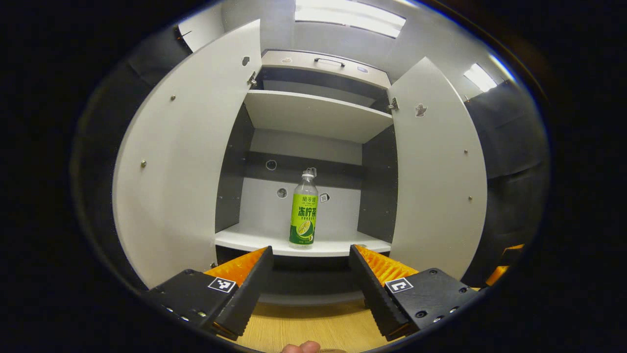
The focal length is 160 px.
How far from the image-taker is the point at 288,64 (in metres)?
0.378

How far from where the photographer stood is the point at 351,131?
0.553 m

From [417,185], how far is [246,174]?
21.69 inches

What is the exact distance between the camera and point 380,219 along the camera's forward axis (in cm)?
46.6

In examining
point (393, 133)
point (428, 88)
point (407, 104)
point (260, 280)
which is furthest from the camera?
point (393, 133)

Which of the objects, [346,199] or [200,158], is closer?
[200,158]

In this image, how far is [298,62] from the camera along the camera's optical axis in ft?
1.269

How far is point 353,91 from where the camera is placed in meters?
0.497

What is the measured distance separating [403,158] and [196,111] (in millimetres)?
463

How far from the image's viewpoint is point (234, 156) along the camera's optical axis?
408mm

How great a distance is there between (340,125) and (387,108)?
181 mm

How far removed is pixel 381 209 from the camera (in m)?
0.475

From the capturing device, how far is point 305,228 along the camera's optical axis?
343 millimetres

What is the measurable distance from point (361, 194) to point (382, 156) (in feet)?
0.682

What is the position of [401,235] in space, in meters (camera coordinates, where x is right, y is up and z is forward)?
(0.216, -0.162, 0.339)

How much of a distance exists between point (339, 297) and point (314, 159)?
564mm

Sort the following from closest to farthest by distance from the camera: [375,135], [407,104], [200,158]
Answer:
[200,158]
[407,104]
[375,135]

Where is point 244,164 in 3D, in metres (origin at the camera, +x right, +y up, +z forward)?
(-0.261, 0.059, 0.525)

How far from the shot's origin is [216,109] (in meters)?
0.207

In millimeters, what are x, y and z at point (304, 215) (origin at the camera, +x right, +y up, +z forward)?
(-27, -90, 341)

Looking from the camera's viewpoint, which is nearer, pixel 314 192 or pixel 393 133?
pixel 314 192

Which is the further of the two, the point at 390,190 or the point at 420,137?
the point at 390,190

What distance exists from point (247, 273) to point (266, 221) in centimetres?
49.9
